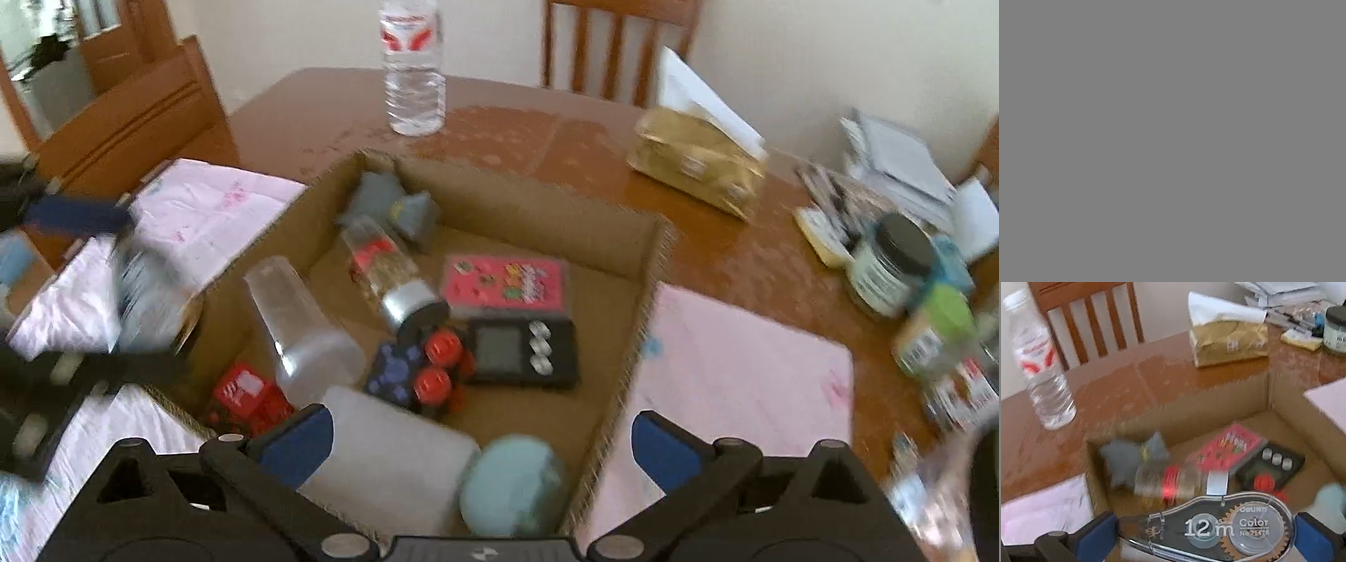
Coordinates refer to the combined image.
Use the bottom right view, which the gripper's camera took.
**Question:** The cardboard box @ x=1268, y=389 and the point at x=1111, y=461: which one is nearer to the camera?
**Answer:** point at x=1111, y=461

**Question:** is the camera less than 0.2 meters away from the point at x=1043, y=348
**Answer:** no

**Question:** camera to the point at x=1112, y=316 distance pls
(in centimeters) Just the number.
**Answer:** 115.3

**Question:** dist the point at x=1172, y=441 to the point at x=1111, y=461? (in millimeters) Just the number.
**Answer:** 87

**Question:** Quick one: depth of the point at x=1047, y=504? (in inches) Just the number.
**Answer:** 14.3

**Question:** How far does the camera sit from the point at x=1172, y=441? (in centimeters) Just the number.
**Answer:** 38.5

